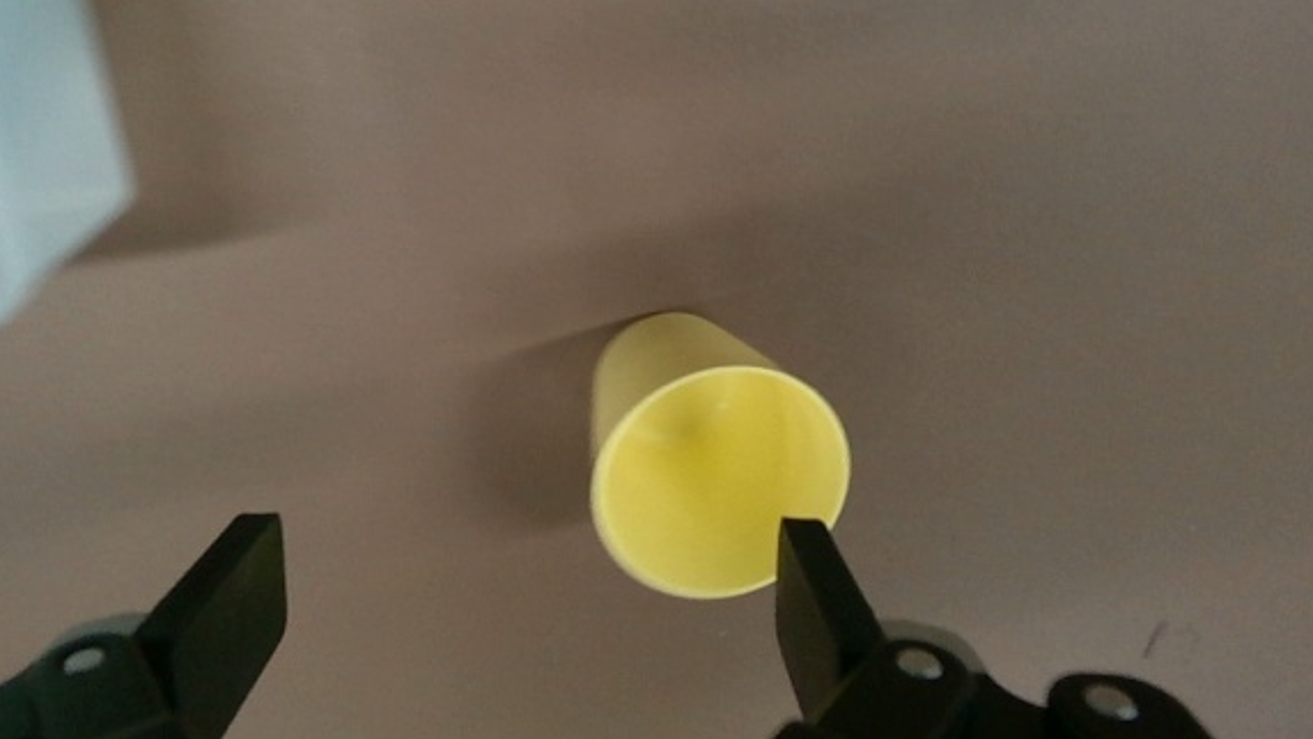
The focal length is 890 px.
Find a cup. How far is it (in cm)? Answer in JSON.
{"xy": [712, 446], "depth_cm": 32.4}
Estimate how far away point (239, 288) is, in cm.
31.2
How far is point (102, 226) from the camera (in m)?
0.30
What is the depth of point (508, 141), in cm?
31.2
